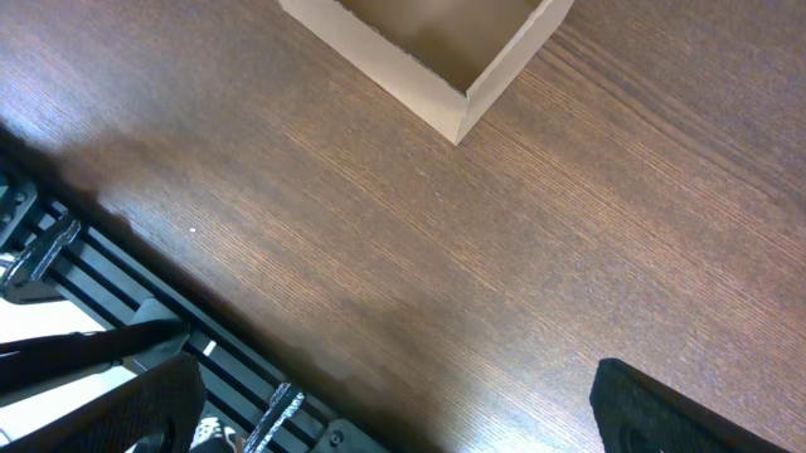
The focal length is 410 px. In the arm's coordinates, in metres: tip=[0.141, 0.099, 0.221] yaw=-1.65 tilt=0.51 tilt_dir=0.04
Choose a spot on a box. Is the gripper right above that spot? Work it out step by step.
Box: at (443, 50)
Going straight down, the gripper lands at: (420, 290)
Error right in the image ≈ 0.019 m
Error up in the image ≈ 0.197 m
Image right, in the arm's axes = (cos(yaw), sin(yaw)) = (cos(-1.65), sin(-1.65)) = (-0.079, -0.997)
Image up, in the arm's axes = (-sin(yaw), cos(yaw)) = (0.997, -0.079)
Move = error right · image right + error up · image up = 0.019 · (-0.079, -0.997) + 0.197 · (0.997, -0.079) = (0.195, -0.035) m
New position = tip + move = (0.141, 0.099) + (0.195, -0.035) = (0.336, 0.064) m
Length of the move = √(0.195² + (-0.035)²) = 0.198 m
Lined up (within 0.02 m)? 0.198 ≥ 0.02, so no
